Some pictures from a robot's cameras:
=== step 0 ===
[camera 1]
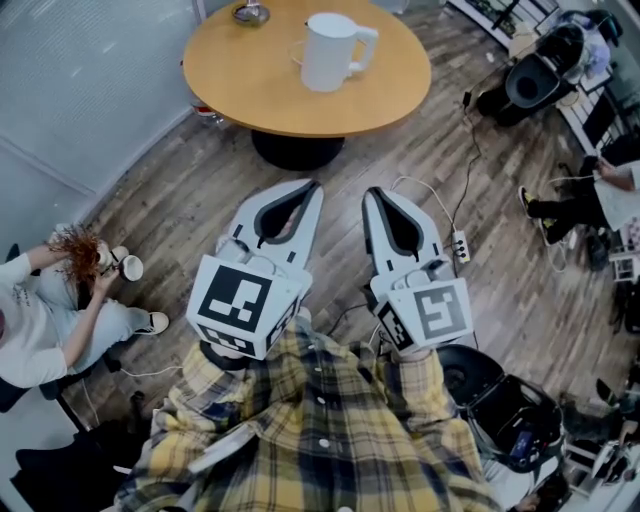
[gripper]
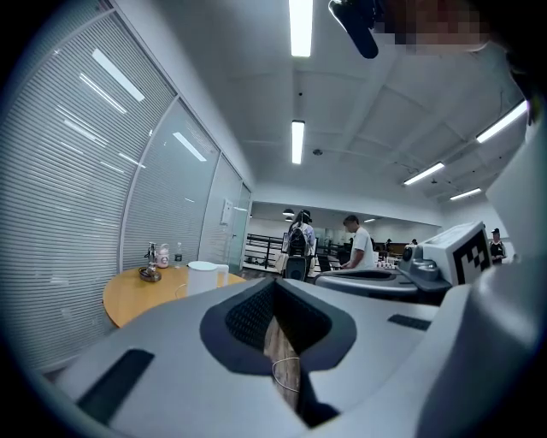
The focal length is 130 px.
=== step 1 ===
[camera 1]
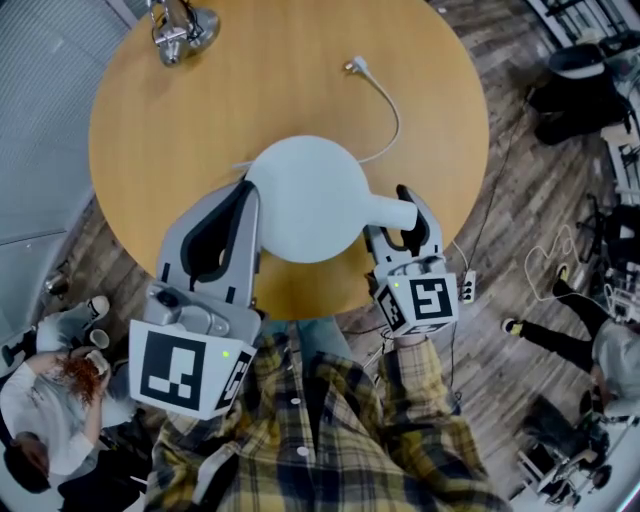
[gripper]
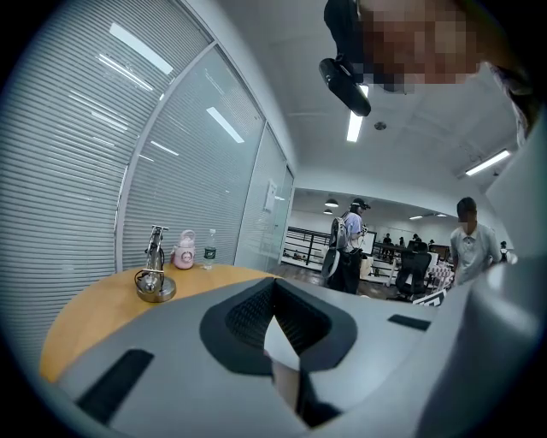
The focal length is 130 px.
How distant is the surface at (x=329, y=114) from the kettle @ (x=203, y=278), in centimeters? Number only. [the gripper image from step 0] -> 322
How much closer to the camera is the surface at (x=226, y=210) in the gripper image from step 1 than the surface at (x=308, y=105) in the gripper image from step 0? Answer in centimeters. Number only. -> 85
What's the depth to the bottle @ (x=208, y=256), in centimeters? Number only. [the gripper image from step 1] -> 66
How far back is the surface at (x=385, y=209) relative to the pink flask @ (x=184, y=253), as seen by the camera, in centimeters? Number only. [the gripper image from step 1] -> 352
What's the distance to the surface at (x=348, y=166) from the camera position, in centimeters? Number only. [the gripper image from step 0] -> 369
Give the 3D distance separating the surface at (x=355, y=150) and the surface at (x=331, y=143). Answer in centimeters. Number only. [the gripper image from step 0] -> 72
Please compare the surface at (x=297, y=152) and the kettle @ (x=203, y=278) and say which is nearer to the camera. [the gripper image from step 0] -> kettle @ (x=203, y=278)
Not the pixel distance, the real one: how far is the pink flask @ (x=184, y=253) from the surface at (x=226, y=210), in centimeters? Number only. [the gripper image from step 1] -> 64
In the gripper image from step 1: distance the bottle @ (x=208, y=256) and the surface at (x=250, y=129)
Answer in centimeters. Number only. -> 130
